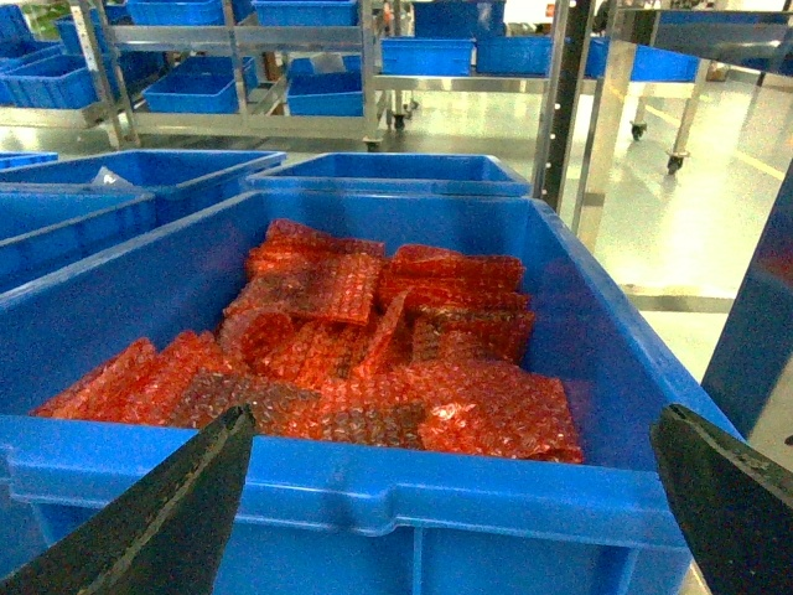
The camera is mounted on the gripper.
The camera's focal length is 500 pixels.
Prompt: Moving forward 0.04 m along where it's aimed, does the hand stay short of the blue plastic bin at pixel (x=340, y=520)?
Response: no

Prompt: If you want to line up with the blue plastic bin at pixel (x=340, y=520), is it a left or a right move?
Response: left

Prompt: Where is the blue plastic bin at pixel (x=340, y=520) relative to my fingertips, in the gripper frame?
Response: 0.028 m left, then 0.055 m down, then 0.018 m forward

